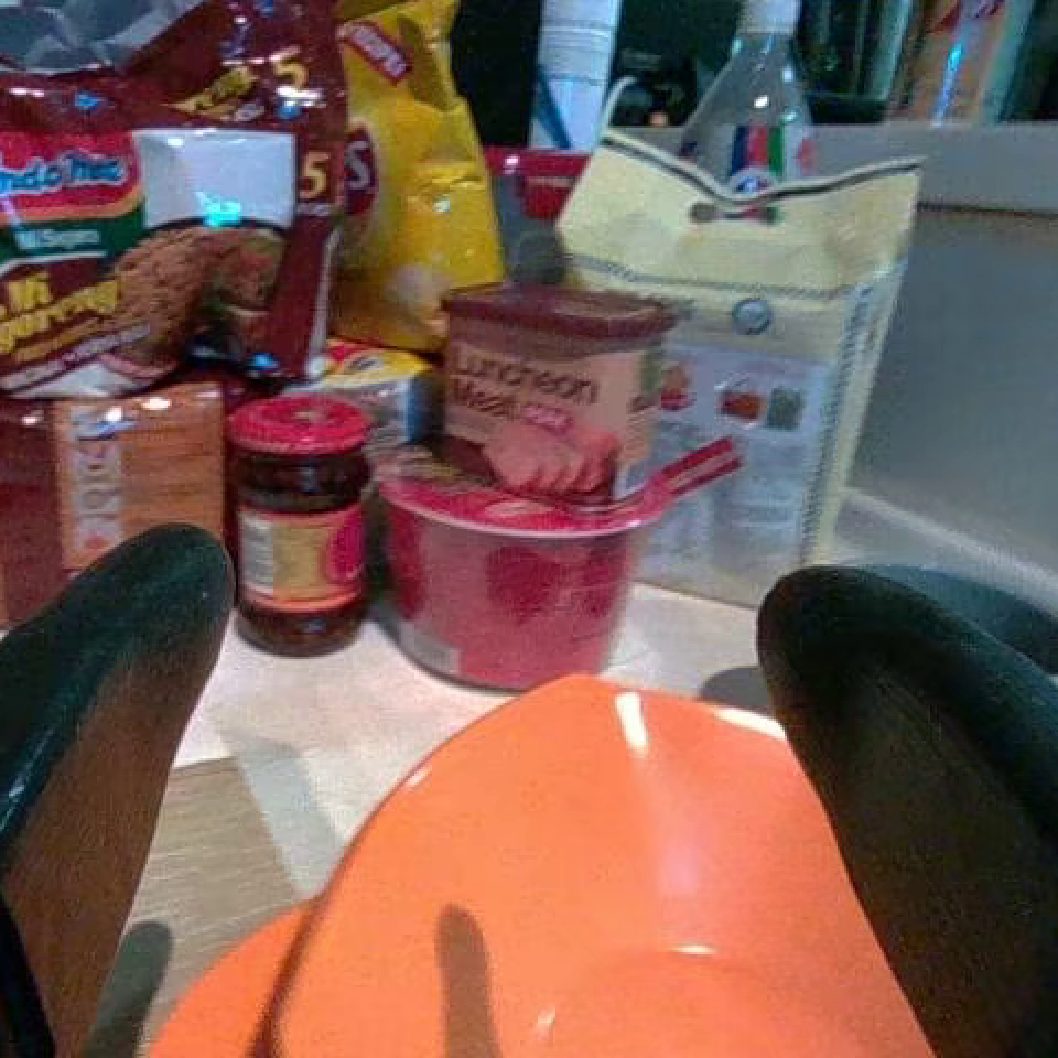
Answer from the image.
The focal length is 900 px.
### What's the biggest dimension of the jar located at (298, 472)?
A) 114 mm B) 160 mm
A

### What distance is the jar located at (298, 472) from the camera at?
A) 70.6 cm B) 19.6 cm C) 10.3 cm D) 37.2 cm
D

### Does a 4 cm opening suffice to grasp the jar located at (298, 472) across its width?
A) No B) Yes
A

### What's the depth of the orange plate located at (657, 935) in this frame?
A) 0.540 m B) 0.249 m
B

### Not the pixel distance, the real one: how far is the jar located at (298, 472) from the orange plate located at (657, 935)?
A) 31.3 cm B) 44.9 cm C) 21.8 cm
C

